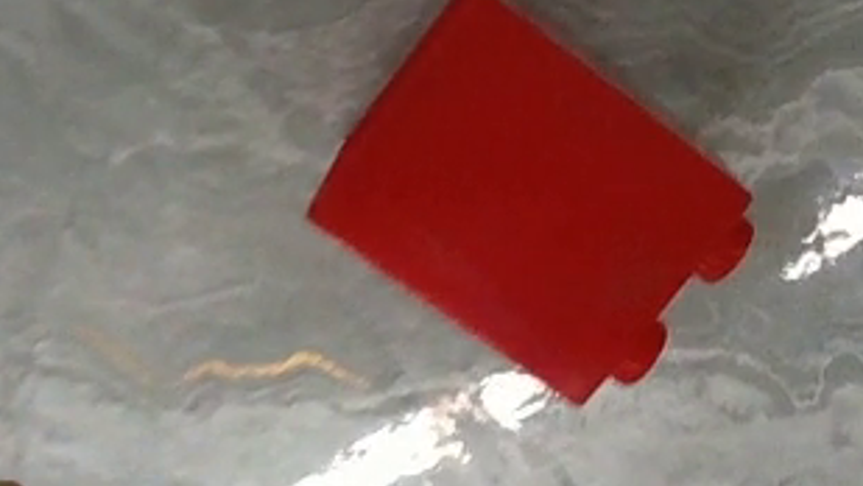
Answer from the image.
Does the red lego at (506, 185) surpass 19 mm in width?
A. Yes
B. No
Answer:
A. Yes
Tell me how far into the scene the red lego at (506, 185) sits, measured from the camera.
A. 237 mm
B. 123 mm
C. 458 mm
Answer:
B. 123 mm
